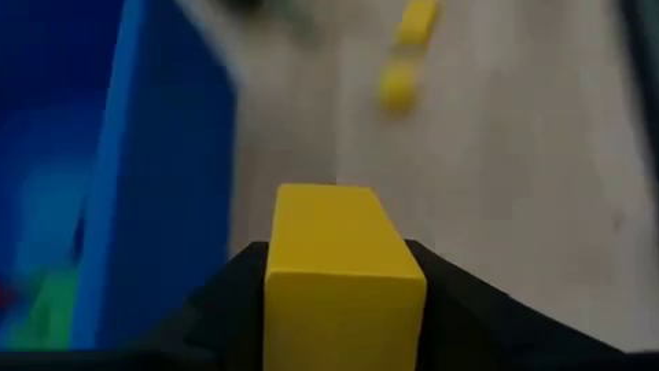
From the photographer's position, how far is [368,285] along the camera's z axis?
79mm

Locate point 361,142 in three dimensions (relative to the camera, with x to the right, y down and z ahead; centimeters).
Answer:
(3.0, -4.2, 43.1)

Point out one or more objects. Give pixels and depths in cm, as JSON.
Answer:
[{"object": "yellow block", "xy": [343, 294], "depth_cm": 7.9}]

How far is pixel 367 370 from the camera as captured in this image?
83 millimetres

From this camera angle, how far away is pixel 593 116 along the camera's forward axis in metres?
0.381

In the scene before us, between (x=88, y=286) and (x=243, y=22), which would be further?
(x=243, y=22)

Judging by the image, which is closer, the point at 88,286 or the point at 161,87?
the point at 88,286

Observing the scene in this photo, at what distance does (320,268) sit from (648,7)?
0.455 m

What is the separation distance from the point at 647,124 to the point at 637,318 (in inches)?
5.93

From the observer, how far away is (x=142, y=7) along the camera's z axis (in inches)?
10.78

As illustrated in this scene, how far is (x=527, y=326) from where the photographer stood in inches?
2.68

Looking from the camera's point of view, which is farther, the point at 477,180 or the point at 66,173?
the point at 66,173

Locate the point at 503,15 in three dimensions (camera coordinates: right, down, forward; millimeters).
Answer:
(166, -163, 437)

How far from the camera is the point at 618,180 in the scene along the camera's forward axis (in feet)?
1.176

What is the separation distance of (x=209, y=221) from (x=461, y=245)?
0.217 meters

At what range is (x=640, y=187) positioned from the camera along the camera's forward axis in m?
0.353

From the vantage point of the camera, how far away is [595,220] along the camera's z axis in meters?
0.353

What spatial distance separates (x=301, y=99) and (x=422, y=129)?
131 mm
